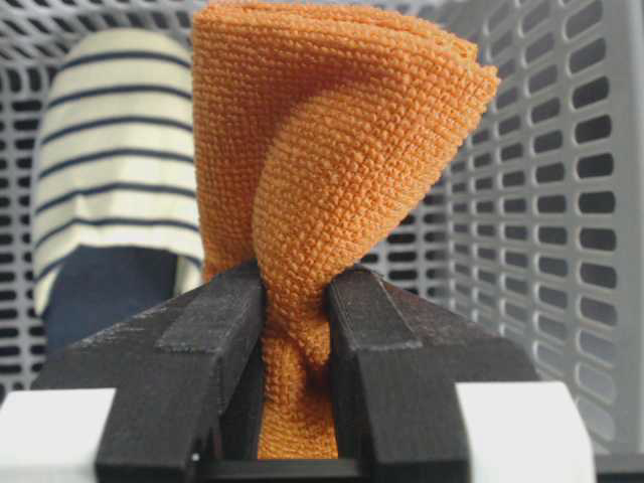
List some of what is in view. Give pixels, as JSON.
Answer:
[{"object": "small rust-orange terry cloth", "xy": [322, 151]}]

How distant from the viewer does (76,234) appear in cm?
33.9

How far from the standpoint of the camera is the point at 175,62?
372 mm

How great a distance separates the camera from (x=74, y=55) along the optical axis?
367 millimetres

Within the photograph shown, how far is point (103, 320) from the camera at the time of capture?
34.9 centimetres

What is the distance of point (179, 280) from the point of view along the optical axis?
0.35 meters

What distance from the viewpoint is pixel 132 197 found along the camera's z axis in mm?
341

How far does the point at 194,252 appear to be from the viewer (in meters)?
0.34
